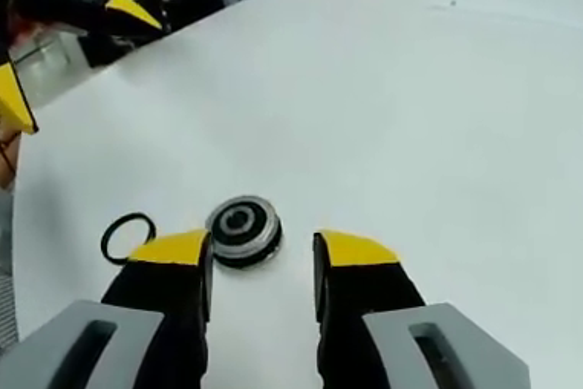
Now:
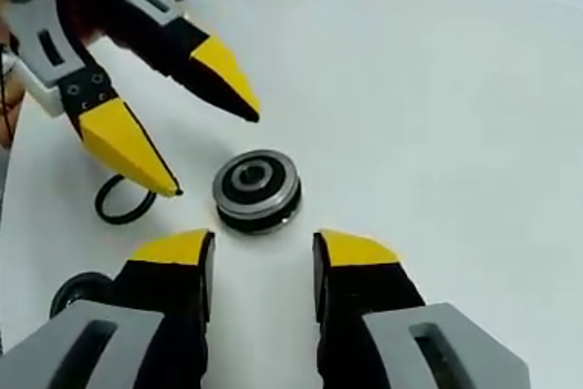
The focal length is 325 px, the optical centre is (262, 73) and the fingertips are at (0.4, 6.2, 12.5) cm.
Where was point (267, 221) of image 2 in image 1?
[253, 258]
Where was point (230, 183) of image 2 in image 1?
[219, 227]
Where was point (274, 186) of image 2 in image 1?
[257, 228]
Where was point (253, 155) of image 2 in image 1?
[237, 201]
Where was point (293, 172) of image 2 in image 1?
[273, 215]
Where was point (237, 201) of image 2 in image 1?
[226, 243]
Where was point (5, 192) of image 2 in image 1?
[13, 231]
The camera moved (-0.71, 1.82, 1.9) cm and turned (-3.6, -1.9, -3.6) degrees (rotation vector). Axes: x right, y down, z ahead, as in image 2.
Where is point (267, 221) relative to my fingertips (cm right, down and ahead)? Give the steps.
In image 1: (253, 258)
Lens distortion: too large to triangulate
Depth by eye ≈ 13.4 cm
Right of the camera ≈ 0.2 cm
Down from the camera ≈ 6.6 cm
From the fingertips = (right, down, depth) - fingertips = (0.2, 6.6, 13.4) - (0.4, 6.2, 12.5) = (-0.2, 0.4, 0.9) cm
Would closing now pinch that exact spot? maybe
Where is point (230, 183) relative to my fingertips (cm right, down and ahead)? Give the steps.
In image 1: (219, 227)
Lens distortion: too large to triangulate
Depth by eye ≈ 14.8 cm
Right of the camera ≈ -1.6 cm
Down from the camera ≈ 5.2 cm
From the fingertips = (right, down, depth) - fingertips = (-1.6, 5.2, 14.8) - (0.4, 6.2, 12.5) = (-2.0, -1.0, 2.3) cm
Would closing now pinch that exact spot? no
